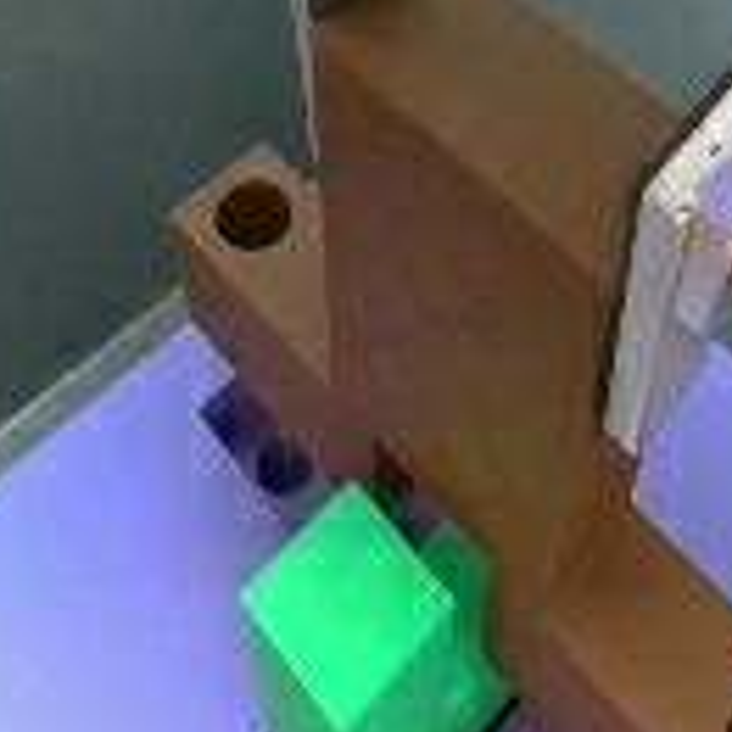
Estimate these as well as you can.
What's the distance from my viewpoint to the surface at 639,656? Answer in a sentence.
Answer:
The surface at 639,656 sits about 16.4 cm away.
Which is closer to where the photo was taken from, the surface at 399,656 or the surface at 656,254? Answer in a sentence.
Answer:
The surface at 656,254 is closer to the camera.
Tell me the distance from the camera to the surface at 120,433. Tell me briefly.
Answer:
Approximately 25.9 cm.
